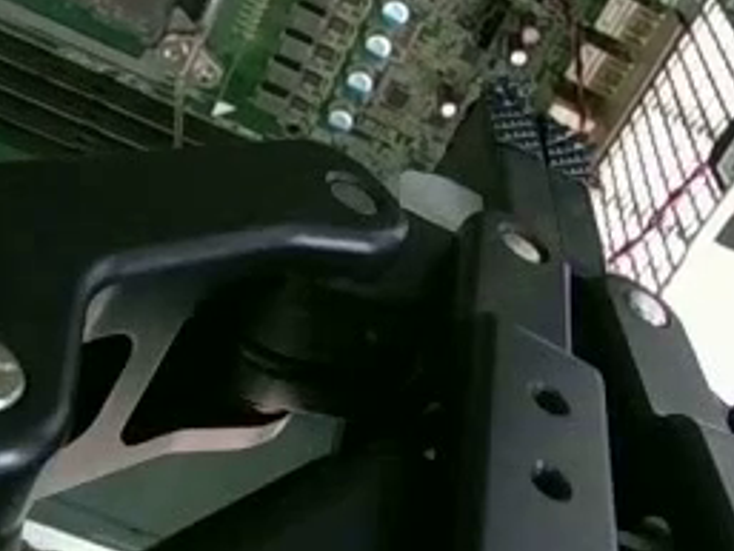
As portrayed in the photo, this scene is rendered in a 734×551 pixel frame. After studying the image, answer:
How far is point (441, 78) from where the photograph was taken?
36.3 centimetres

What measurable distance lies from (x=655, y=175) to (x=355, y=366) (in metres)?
0.18

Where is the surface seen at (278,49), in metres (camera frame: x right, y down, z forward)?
(-0.027, -0.071, 0.356)

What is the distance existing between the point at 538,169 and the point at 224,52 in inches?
9.27

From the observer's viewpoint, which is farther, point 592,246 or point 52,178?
point 592,246

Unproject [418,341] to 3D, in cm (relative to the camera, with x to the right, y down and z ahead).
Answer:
(0.5, 0.6, 11.2)

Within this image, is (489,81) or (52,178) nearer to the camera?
(52,178)

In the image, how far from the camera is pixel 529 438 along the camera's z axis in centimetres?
8.6

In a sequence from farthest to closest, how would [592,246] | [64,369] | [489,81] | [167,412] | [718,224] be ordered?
[489,81], [718,224], [592,246], [167,412], [64,369]

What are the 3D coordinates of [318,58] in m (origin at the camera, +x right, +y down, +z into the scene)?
(-0.015, -0.069, 0.362)

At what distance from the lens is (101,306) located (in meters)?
0.09

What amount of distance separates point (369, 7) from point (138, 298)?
0.27 m

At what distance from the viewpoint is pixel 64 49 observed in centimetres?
36.6

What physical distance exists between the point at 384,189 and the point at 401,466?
0.121 ft

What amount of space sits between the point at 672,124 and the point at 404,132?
0.367 ft

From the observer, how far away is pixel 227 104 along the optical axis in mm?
374

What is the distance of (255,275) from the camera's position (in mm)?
105

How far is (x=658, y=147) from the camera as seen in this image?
283mm

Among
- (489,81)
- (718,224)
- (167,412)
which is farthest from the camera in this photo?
(489,81)

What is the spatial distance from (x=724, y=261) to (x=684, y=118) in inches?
2.68

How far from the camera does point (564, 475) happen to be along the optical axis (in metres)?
0.08

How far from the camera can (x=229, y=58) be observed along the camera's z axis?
1.195 feet
